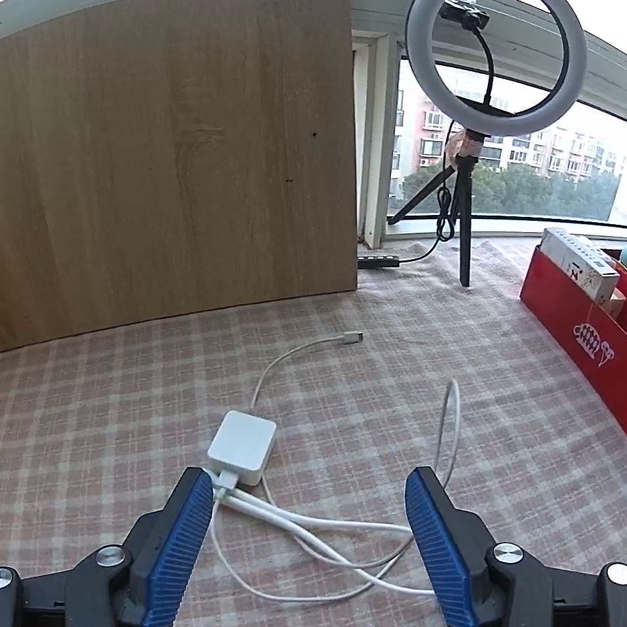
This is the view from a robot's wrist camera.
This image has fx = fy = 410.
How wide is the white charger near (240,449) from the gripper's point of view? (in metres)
Approx. 0.048 m.
